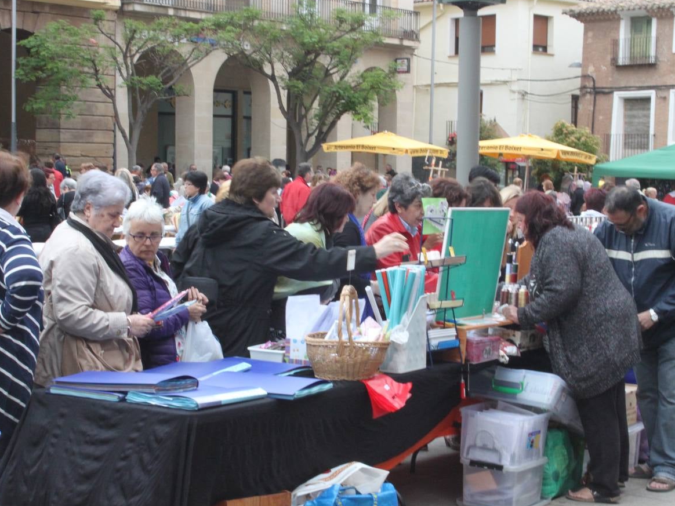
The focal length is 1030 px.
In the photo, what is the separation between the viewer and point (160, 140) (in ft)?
114

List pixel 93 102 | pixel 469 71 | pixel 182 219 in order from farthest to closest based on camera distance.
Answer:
pixel 93 102, pixel 182 219, pixel 469 71

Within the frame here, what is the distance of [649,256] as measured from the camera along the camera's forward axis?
20.0ft

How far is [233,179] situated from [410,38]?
32946 millimetres

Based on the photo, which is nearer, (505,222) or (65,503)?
(65,503)

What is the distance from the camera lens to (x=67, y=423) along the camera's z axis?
13.6ft

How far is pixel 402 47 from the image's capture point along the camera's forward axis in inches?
1464

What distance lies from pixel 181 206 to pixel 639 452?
8182 mm

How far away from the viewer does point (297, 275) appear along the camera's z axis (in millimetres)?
5000

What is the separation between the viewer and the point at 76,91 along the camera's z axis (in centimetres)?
2657

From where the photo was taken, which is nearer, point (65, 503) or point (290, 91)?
point (65, 503)

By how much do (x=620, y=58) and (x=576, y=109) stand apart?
10.6 feet

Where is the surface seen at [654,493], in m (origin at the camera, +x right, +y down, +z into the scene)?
(1.87, 1.42, 6.04)

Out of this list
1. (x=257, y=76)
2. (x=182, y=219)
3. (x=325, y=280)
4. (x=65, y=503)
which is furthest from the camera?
(x=257, y=76)

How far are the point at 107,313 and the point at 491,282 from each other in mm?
2409

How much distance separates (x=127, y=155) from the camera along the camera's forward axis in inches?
1184

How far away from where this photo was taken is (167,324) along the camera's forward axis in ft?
15.5

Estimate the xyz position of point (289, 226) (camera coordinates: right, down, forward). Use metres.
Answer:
(-0.27, -0.15, 5.69)

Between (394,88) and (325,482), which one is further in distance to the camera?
(394,88)

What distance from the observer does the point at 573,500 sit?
577 centimetres

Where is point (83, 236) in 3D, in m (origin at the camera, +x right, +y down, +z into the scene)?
(-1.09, -0.07, 4.41)

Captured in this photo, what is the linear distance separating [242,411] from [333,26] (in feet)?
89.7

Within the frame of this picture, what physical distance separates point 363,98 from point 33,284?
2657 cm
